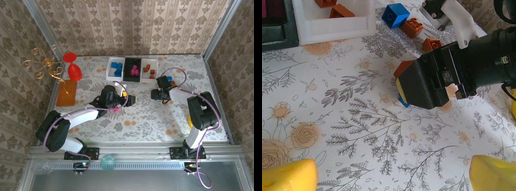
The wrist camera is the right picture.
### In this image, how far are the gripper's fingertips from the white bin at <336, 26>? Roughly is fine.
about 9 inches

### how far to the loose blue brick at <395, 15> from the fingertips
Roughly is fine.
about 13 inches

